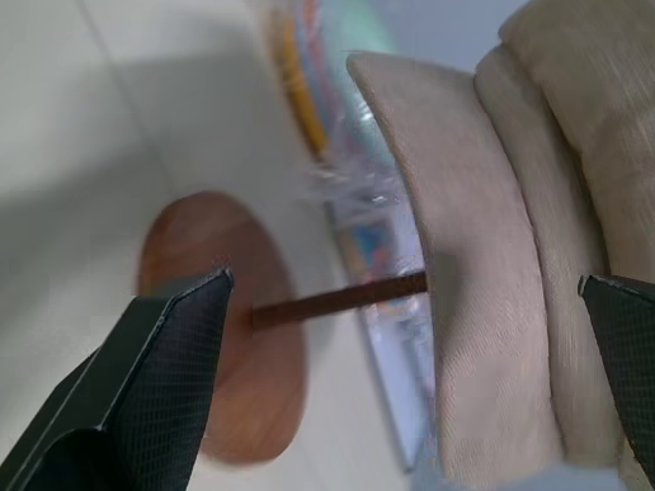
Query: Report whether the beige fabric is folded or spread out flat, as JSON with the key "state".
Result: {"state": "folded"}
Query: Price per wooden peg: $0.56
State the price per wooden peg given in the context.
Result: $0.56
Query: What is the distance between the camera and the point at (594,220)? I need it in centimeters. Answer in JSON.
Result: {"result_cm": 16.6}
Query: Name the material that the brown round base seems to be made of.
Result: Wood
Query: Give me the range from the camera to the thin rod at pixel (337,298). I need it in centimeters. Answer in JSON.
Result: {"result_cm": 25.0}
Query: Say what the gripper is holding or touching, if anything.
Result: Nothing clearly visible; the jaws look open
